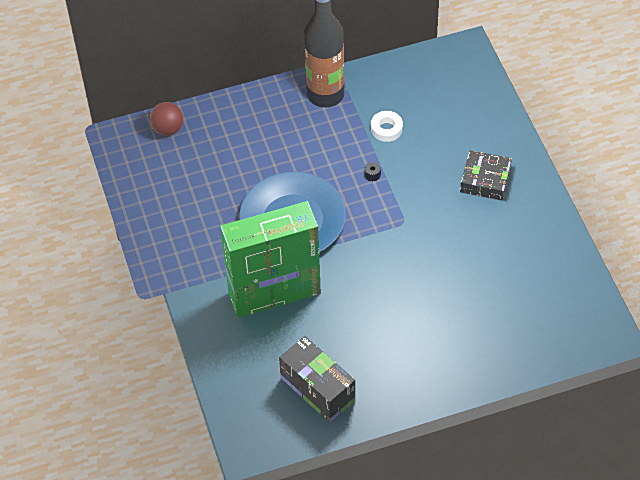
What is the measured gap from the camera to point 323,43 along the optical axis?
3.164 meters

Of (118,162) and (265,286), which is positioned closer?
(265,286)

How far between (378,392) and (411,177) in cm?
48.1

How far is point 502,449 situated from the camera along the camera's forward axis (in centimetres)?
285.2

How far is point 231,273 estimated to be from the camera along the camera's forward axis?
9.618 ft

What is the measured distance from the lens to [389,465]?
2.758 metres

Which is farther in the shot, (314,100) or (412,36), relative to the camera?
(412,36)

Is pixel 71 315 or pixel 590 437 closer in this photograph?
pixel 590 437

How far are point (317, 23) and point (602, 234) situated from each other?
1.217 meters

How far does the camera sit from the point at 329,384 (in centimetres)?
287.7

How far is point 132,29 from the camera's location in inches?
137.47

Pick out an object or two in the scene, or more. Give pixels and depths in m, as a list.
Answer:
- gear [372,171]: 3.201 m

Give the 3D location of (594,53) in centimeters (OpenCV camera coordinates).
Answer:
(72.8, -49.5, 438.5)

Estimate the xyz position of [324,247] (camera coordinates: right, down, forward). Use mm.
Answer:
(8, 14, 3107)

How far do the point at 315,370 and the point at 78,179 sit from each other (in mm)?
1479

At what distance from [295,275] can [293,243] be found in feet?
0.339

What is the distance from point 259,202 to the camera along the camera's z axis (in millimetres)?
3181

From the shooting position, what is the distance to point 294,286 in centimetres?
302.3
